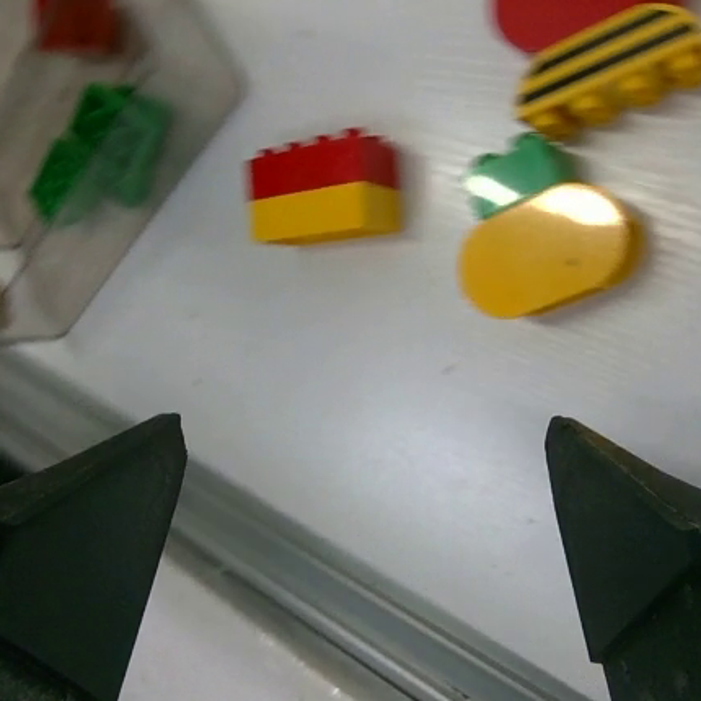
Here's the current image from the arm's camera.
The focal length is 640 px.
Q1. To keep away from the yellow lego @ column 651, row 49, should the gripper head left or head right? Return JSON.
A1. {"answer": "left"}

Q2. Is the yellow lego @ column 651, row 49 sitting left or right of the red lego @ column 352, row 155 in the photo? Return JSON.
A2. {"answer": "right"}

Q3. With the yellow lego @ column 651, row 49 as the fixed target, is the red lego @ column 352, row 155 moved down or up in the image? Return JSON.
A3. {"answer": "up"}

